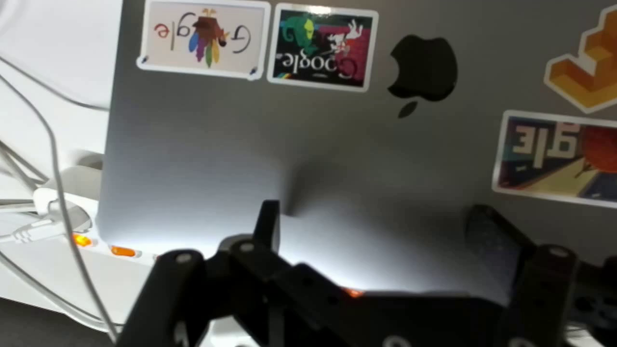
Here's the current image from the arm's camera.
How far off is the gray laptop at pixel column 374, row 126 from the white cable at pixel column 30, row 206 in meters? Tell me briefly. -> The distance is about 0.383 m.
